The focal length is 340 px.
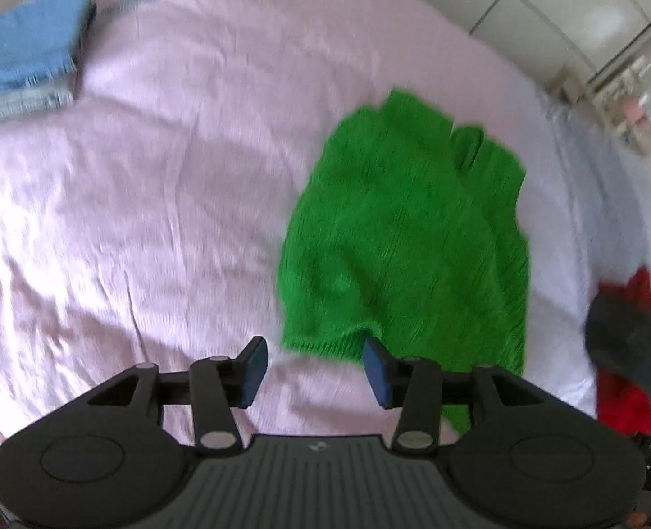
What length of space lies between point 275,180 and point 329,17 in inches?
18.20

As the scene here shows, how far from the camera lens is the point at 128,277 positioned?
0.905 ft

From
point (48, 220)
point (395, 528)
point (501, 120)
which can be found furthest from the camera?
point (501, 120)

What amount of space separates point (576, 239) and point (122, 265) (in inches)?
35.01

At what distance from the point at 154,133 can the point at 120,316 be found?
0.223 meters

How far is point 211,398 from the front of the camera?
0.250 feet

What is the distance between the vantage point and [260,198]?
1.200ft

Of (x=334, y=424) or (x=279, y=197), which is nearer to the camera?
(x=334, y=424)

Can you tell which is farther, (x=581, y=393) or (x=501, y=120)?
(x=501, y=120)

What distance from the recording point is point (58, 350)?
22.1 centimetres

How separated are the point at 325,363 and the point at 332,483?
0.282 m

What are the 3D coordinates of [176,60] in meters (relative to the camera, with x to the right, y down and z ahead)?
(-0.220, -0.305, 0.385)

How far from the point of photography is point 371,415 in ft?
1.044

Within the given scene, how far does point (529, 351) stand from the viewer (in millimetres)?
443

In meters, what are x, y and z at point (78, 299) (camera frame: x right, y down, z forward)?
(-0.233, 0.032, 0.247)

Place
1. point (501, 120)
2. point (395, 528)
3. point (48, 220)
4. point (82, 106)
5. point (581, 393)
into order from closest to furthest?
point (395, 528) < point (48, 220) < point (82, 106) < point (581, 393) < point (501, 120)

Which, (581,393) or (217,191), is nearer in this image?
(217,191)

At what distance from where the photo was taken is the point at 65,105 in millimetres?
278

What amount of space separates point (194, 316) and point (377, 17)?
773 millimetres

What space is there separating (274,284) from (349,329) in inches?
3.68

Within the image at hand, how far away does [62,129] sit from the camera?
11.15 inches

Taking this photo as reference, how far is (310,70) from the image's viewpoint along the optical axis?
47.3cm

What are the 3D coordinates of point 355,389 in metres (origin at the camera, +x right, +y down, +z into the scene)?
(0.031, 0.130, 0.323)
